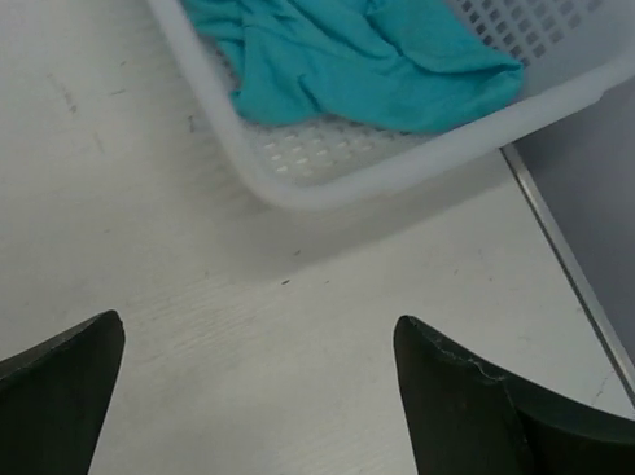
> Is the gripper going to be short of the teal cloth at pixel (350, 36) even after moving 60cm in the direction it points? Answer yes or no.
No
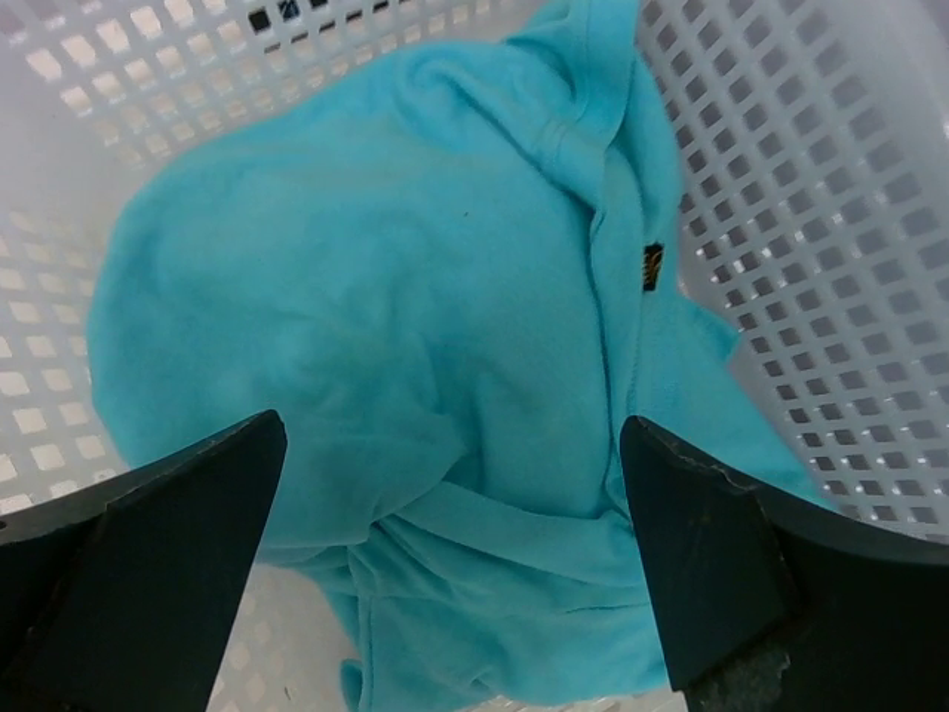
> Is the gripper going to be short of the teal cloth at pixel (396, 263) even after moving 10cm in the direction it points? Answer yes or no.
No
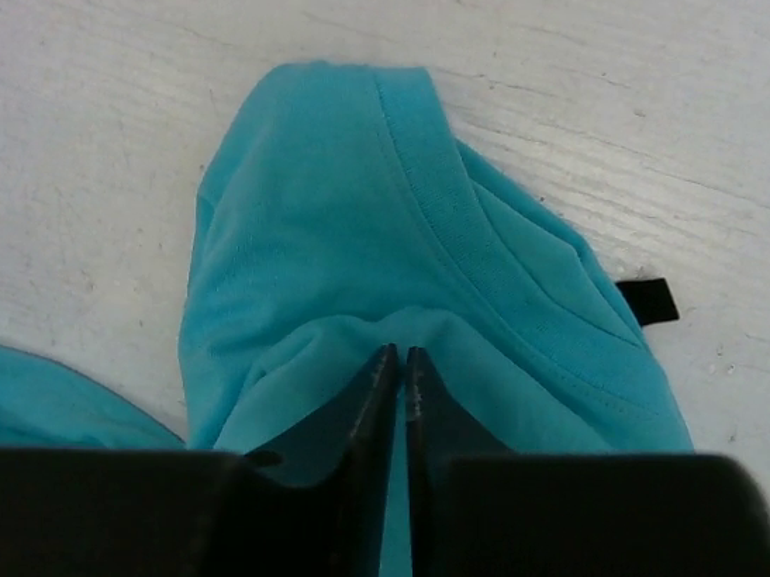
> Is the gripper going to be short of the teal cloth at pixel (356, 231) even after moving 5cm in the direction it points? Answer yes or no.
No
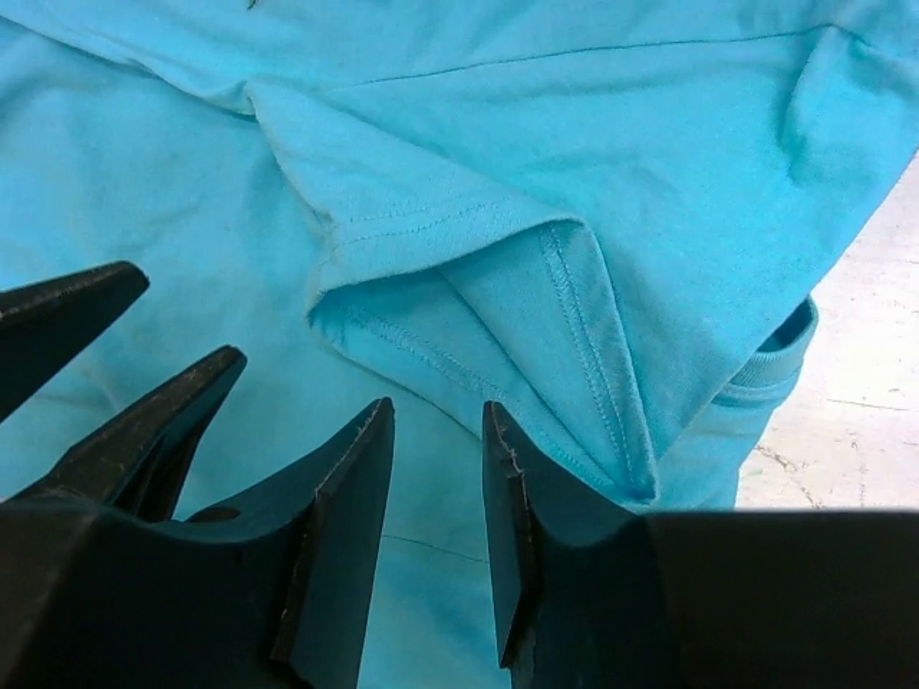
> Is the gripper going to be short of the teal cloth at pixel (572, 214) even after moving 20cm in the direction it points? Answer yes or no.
No
